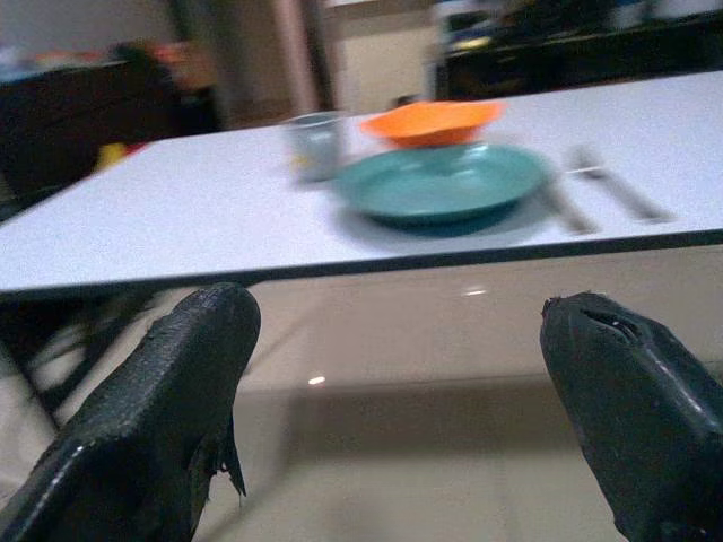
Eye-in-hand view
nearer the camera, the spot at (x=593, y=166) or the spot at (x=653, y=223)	The spot at (x=653, y=223)
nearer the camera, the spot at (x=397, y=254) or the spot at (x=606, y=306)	The spot at (x=606, y=306)
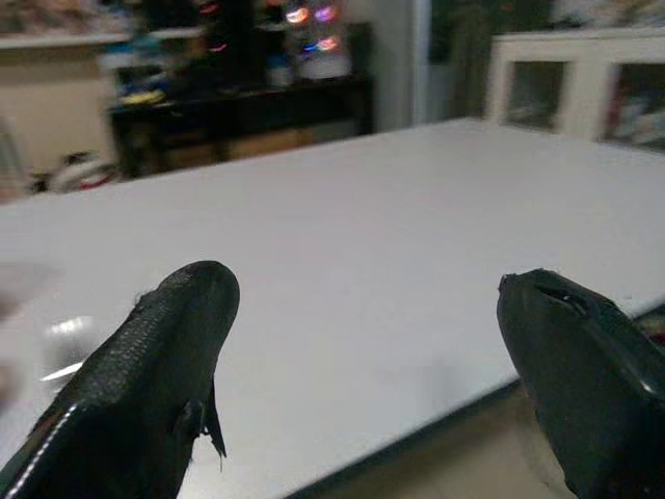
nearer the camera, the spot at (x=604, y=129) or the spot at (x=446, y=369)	The spot at (x=446, y=369)
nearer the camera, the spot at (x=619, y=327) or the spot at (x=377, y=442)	The spot at (x=619, y=327)
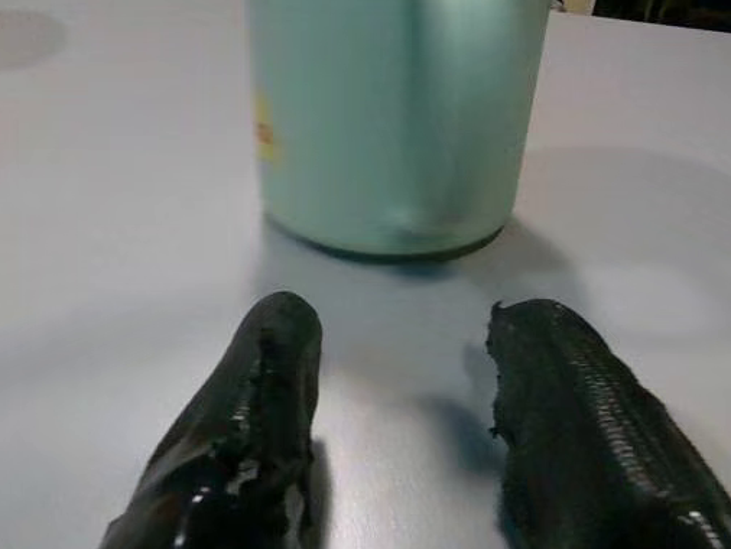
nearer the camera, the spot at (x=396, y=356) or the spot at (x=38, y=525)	The spot at (x=38, y=525)
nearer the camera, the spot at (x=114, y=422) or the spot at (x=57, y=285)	The spot at (x=114, y=422)
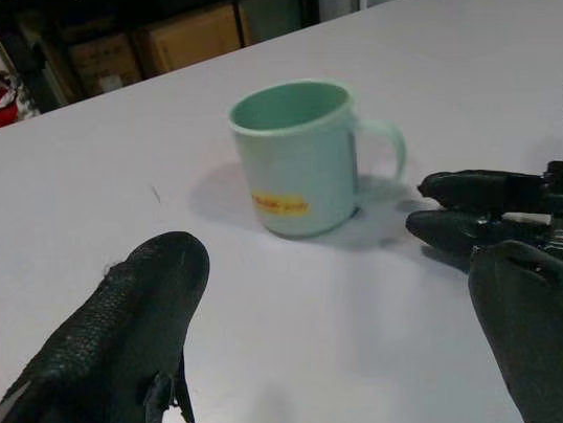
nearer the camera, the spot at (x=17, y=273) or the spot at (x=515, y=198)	The spot at (x=515, y=198)
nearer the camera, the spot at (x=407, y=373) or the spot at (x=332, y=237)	The spot at (x=407, y=373)
